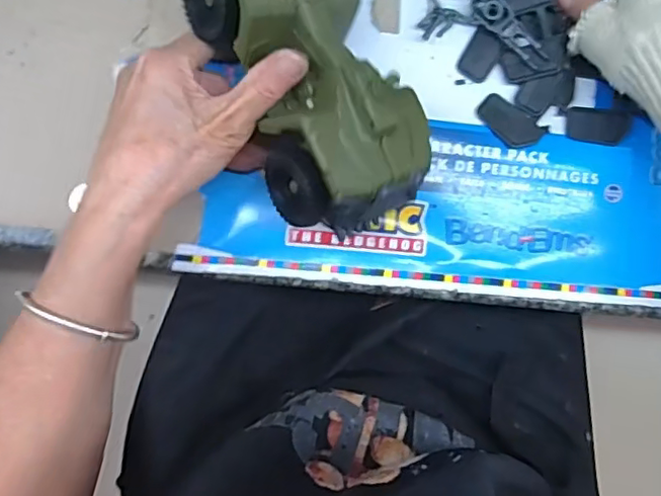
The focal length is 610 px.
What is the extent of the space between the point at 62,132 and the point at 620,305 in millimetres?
379

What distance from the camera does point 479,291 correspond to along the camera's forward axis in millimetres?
394

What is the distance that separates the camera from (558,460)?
1.638ft

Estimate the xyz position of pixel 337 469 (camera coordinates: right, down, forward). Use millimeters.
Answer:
(6, 124, 354)

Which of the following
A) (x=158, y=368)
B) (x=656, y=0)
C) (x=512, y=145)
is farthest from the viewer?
(x=158, y=368)

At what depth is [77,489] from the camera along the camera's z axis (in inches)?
13.49

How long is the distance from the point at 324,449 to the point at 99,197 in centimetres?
18.7

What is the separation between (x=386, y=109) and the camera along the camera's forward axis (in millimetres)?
312

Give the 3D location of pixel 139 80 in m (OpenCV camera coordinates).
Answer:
(-0.097, -0.087, 0.328)

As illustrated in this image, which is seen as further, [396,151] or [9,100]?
[9,100]

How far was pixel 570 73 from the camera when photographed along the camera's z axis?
0.39 meters

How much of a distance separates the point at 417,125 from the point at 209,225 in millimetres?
148

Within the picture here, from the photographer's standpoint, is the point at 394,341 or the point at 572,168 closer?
the point at 572,168

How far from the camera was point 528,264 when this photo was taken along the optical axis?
39.6 centimetres

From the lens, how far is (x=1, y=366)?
1.062ft

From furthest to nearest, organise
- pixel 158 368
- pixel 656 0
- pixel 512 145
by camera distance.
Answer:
1. pixel 158 368
2. pixel 512 145
3. pixel 656 0

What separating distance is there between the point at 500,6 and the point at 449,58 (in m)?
0.05

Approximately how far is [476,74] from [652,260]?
0.18 m

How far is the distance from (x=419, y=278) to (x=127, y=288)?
17.4cm

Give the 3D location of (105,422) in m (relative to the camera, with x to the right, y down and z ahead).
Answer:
(-0.116, 0.091, 0.349)

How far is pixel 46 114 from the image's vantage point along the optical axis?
1.336 ft

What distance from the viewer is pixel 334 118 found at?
30.7 cm

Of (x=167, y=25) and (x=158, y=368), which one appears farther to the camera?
(x=158, y=368)
